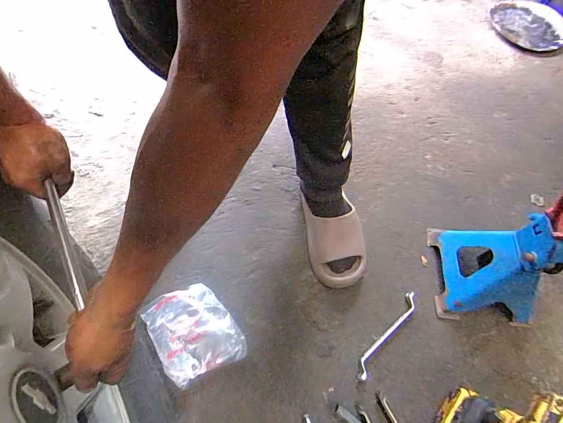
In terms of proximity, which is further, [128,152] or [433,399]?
[128,152]

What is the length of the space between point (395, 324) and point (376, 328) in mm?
39

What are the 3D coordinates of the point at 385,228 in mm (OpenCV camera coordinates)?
(244, 42, 772)

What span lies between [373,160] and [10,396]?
0.81 meters

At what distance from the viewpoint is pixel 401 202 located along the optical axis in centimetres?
79.6

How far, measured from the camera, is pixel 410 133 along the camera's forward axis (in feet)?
2.88

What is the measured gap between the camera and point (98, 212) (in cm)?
73.6

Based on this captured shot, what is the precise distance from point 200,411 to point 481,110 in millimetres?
1054

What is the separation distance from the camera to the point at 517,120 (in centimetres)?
92.8

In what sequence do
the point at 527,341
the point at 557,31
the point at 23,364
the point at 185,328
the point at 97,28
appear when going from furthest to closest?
the point at 557,31 → the point at 97,28 → the point at 527,341 → the point at 185,328 → the point at 23,364

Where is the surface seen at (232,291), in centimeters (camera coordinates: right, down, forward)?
(-10.7, 17.1, 67.9)

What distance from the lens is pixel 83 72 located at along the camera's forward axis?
957 millimetres

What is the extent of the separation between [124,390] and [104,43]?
3.280 ft

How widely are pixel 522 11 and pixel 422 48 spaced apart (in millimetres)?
408

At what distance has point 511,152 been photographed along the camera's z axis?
0.88 metres

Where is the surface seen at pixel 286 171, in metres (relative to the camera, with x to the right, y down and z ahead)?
(0.011, -0.102, 0.818)

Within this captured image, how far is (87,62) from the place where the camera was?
3.173 feet

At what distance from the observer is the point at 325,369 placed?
63.4cm

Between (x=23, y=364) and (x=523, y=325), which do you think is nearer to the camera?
(x=23, y=364)

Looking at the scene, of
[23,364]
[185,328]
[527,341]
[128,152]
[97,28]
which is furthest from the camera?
[97,28]

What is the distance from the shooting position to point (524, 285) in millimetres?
597

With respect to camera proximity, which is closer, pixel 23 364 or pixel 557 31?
pixel 23 364

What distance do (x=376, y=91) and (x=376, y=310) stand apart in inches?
25.24
